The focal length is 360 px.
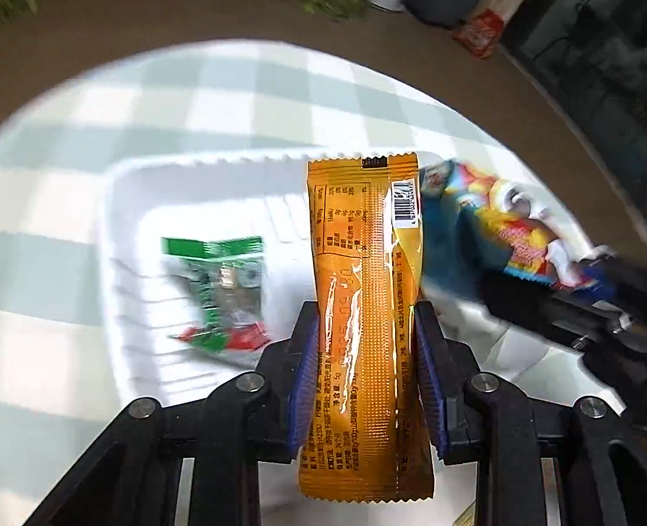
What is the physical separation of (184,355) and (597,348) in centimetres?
20.9

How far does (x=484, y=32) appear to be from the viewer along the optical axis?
1.817 metres

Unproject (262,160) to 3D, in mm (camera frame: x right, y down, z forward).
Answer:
(-44, -72, 250)

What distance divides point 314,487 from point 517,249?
115 millimetres

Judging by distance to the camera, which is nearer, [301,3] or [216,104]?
[216,104]

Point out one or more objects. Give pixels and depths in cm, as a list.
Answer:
- white tray [124,221]: 21.0 cm

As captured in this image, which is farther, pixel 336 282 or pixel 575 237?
pixel 575 237

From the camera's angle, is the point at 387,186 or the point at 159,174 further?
the point at 159,174

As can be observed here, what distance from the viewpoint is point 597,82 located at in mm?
1843

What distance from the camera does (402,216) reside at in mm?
120

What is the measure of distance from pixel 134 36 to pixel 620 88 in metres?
2.901

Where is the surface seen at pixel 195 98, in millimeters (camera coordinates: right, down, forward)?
(-125, -151, 306)

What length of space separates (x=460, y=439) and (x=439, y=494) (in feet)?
0.624

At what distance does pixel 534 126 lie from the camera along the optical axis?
1.722 meters

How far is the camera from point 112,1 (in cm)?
110.9

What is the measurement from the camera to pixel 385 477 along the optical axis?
10.0cm

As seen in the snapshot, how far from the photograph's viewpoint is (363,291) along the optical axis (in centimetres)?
11.6

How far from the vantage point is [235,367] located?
0.212m
